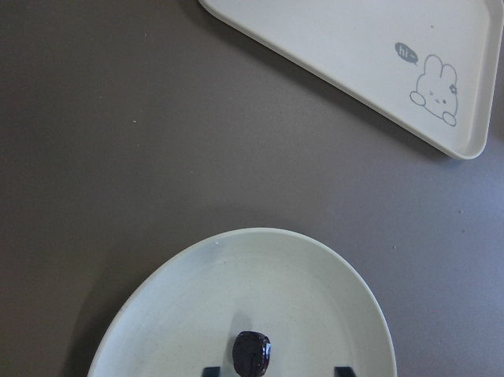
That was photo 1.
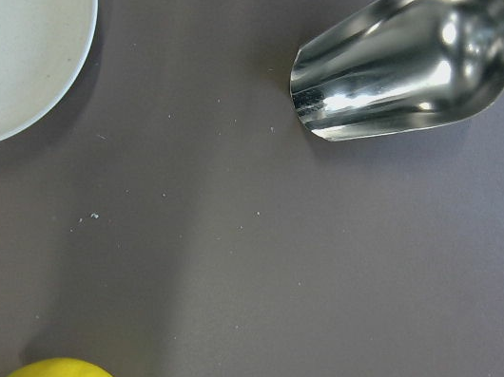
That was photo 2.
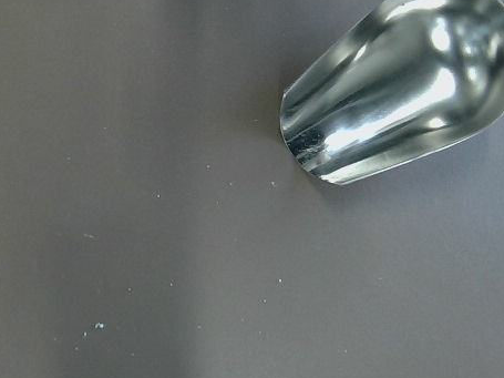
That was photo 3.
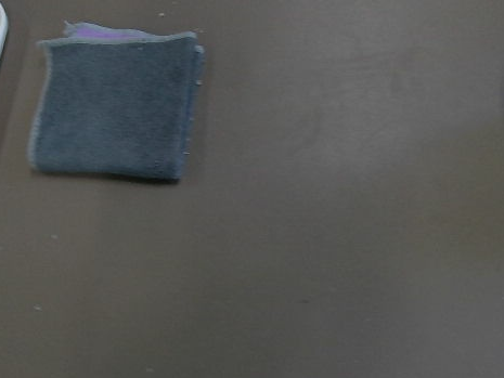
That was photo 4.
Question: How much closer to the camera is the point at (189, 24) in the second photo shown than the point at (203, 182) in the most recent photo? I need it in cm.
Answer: 7.0 centimetres.

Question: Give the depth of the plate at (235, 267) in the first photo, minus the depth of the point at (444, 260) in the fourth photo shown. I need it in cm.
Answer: -11.8 centimetres.

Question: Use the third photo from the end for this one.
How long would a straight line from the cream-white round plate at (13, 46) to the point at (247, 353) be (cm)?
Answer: About 28.1 centimetres.

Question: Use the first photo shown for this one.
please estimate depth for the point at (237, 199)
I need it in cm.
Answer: About 25.7 centimetres.

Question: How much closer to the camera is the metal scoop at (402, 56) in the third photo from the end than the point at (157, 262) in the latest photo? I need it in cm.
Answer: 7.4 centimetres.

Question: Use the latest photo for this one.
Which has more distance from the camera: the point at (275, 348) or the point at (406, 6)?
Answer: The point at (406, 6).

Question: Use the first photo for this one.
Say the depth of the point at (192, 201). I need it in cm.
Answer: About 24.4 centimetres.

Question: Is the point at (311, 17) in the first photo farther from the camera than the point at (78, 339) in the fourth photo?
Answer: No.

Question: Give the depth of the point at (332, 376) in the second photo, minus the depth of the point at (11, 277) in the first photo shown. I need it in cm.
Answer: 13.4 centimetres.

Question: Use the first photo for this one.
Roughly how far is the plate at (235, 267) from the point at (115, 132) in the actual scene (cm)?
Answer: About 11.7 centimetres.

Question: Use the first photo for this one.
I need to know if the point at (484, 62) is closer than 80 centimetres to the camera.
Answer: Yes.

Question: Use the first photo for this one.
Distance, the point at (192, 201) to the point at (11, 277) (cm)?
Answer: About 11.0 centimetres.

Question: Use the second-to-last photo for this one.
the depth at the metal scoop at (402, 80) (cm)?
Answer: About 31.2 centimetres.

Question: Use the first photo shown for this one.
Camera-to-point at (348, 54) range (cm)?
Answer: About 31.5 centimetres.

